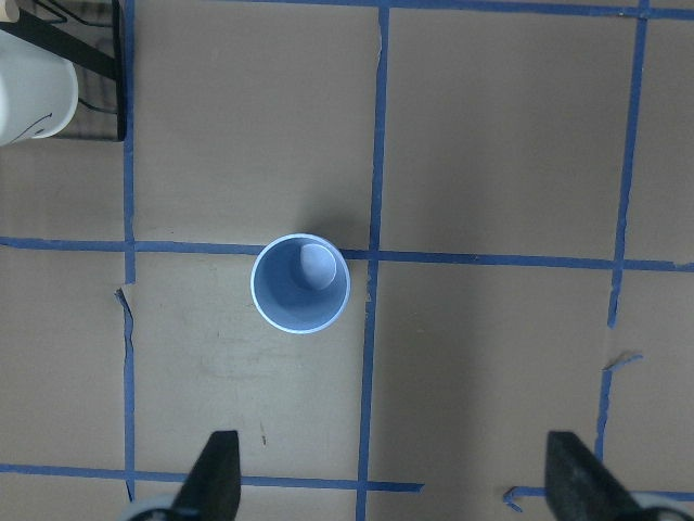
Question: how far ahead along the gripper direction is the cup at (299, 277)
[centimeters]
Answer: 34.0 centimeters.

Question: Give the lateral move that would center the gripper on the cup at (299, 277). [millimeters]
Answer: Left 65 millimeters.

